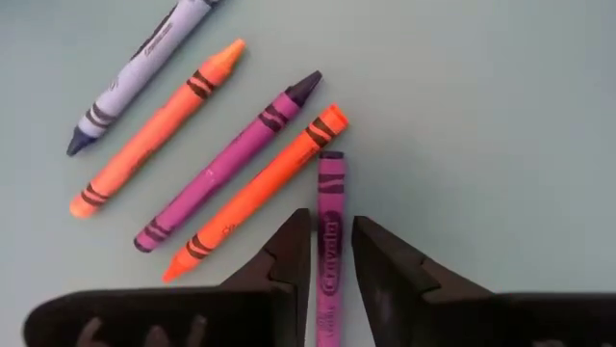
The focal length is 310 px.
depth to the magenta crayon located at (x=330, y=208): 9.8 centimeters
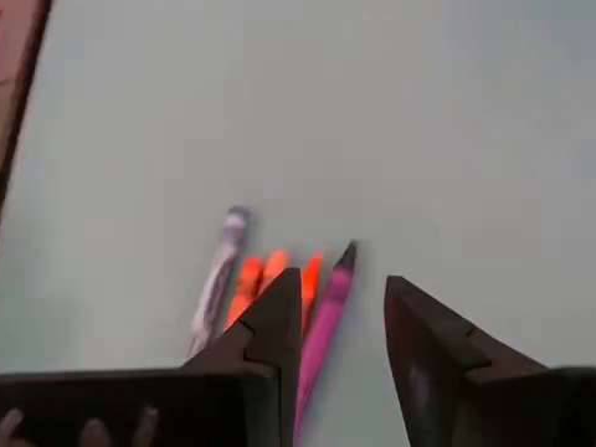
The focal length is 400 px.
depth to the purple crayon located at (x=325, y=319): 13.7 centimeters
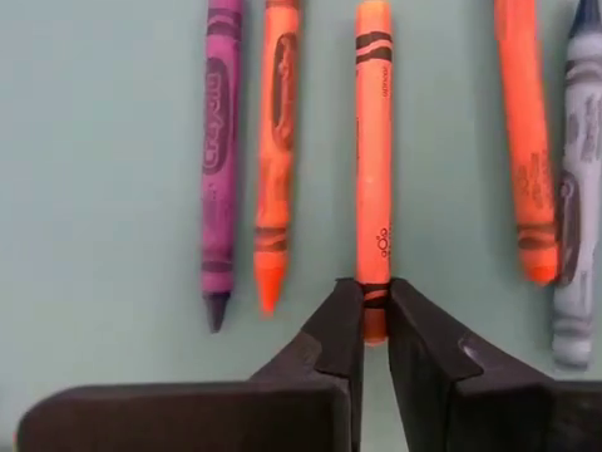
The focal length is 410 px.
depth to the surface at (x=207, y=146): 11.3 centimeters
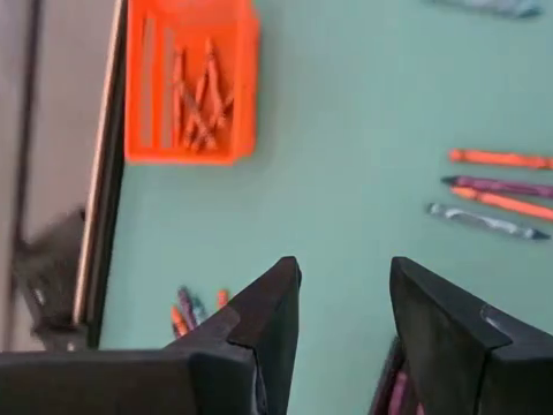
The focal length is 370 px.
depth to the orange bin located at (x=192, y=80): 38.2 centimeters
